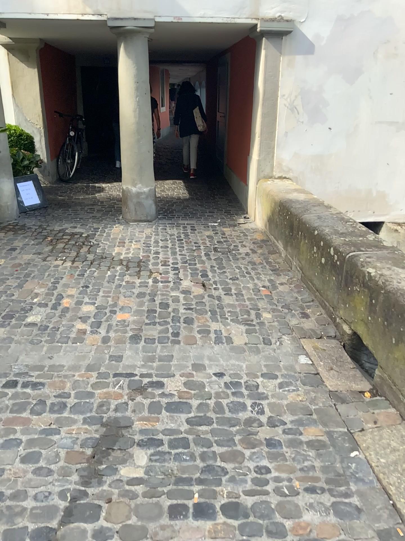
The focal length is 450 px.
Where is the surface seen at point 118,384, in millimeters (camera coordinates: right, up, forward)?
(-475, -681, 2551)

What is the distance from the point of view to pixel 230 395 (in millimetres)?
2508

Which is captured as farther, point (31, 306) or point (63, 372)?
point (31, 306)

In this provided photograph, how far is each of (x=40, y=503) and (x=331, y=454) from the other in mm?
1308

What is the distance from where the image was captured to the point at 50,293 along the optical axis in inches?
144

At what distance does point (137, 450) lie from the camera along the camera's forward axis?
2088 millimetres

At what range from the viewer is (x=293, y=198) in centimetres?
465

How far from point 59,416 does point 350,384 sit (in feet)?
5.46

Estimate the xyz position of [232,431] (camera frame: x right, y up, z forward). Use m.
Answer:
(0.15, -0.83, 2.24)

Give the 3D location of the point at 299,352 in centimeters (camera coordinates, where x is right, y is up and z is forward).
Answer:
(65, -59, 298)

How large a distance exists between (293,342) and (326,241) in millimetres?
836

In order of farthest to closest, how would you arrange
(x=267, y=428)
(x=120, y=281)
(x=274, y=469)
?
1. (x=120, y=281)
2. (x=267, y=428)
3. (x=274, y=469)

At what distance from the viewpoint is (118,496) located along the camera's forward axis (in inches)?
72.4

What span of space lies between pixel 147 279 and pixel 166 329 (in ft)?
2.96

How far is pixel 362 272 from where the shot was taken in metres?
2.79

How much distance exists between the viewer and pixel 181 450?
6.90 ft

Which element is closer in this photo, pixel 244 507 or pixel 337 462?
pixel 244 507

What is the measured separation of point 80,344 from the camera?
9.68ft

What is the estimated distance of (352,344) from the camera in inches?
129

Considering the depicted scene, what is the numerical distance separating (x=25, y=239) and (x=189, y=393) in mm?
3249

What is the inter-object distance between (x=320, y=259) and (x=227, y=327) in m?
0.92

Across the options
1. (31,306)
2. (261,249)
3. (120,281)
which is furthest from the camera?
(261,249)

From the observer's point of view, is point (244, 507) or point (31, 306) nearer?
point (244, 507)
